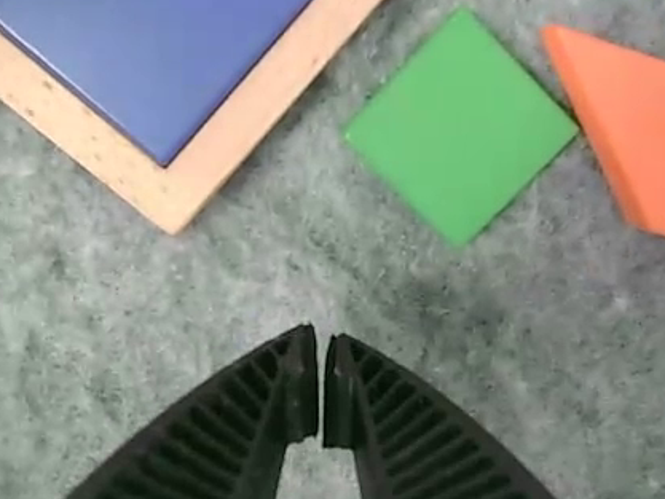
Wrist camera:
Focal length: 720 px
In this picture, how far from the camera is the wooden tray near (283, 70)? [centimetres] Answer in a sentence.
The wooden tray near (283, 70) is at a depth of 14.3 centimetres.
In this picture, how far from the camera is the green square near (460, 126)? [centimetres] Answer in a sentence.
The green square near (460, 126) is at a depth of 14.8 centimetres.
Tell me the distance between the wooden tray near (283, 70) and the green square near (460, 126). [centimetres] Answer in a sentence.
The wooden tray near (283, 70) and the green square near (460, 126) sit about 3.8 centimetres from each other.
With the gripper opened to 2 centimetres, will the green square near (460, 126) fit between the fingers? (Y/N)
N.
